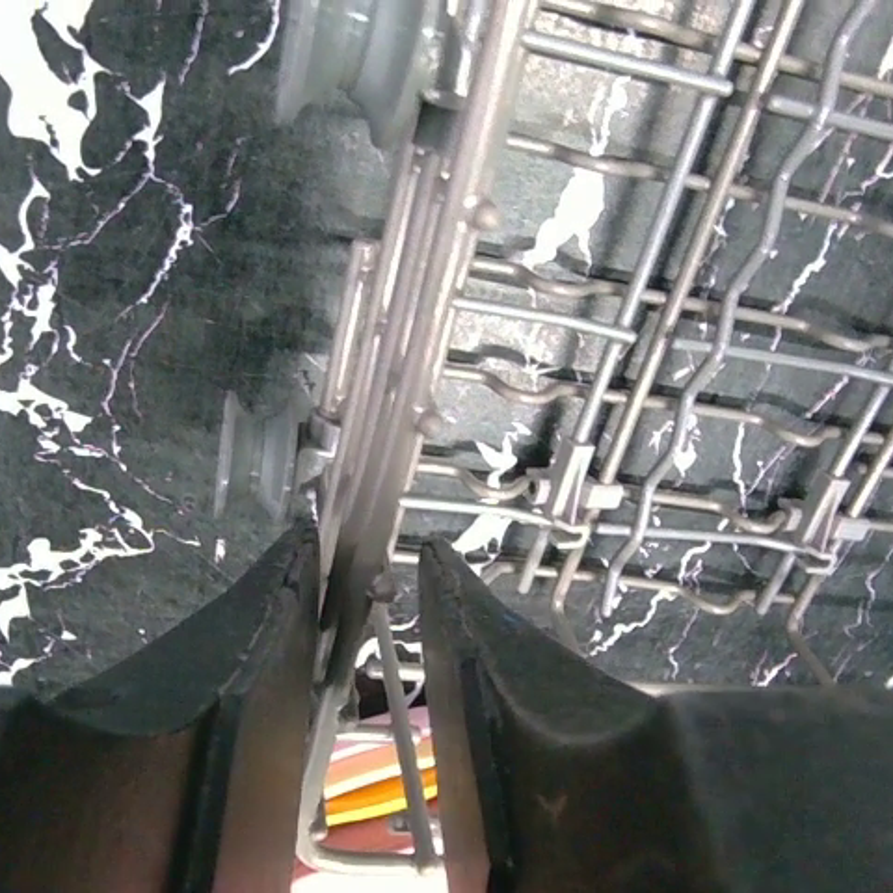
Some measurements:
> With respect to the gripper, is the dish rack near x=609, y=354 located on the left or on the right?
right
> I'd like the distance from the camera to the dish rack near x=609, y=354.
approx. 21.0 cm
